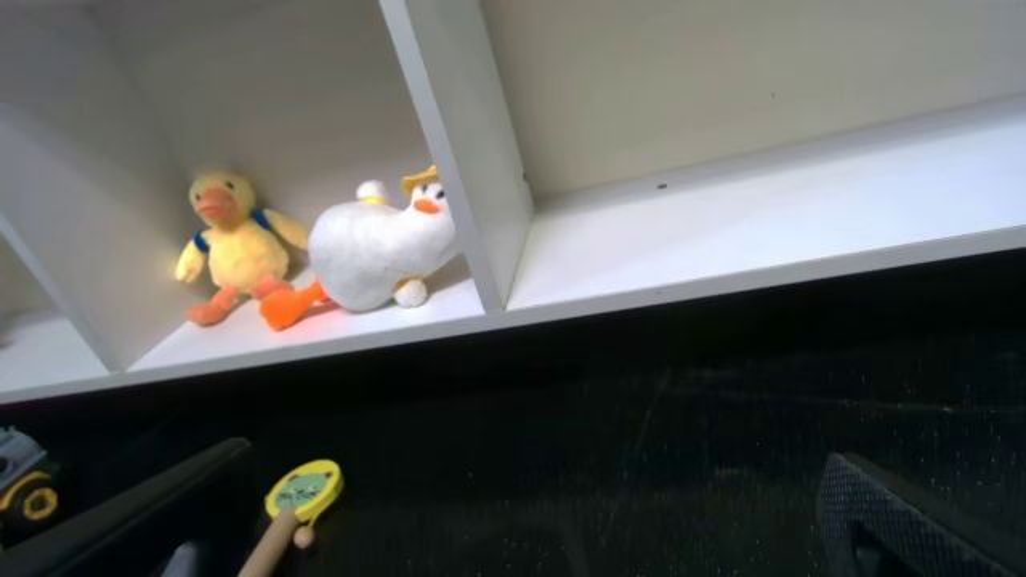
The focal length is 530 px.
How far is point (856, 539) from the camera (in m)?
0.082
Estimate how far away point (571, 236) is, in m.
0.390
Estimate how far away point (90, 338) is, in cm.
39.2
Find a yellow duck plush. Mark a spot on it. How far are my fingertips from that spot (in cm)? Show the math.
Where the fingertips would meet: at (511, 454), depth ≈ 9.9 cm
Yellow duck plush: at (241, 242), depth ≈ 45.0 cm
Forward = object depth − fingertip depth = 45.0 − 9.9 = 35.1 cm
Right of the fingertips ≈ -23.2 cm
Down from the fingertips ≈ -7.4 cm
Distance = √(forward² + right² + down²) = √(35.1² + (-23.2)² + (-7.4)²) = 42.7 cm
